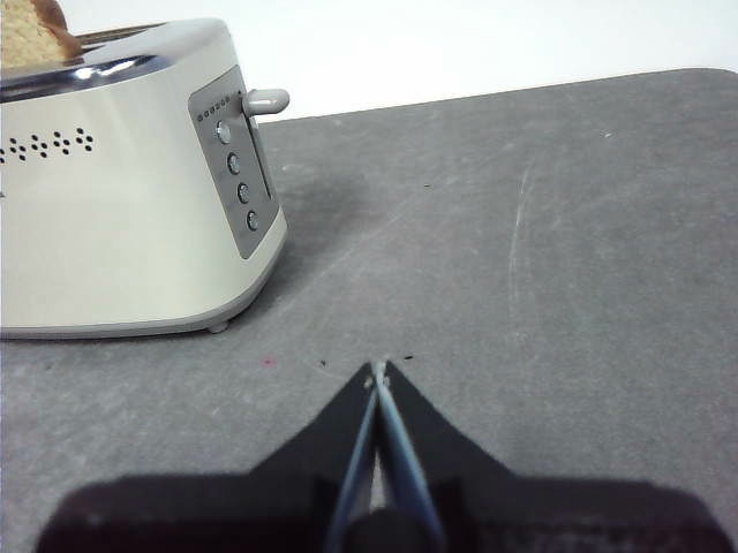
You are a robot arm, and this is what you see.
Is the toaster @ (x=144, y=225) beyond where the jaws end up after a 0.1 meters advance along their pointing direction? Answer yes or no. Yes.
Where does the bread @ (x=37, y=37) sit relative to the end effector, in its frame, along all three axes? About 0.197 meters left, 0.092 meters up and 0.226 meters forward.
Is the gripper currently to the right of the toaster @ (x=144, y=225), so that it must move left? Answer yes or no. Yes.
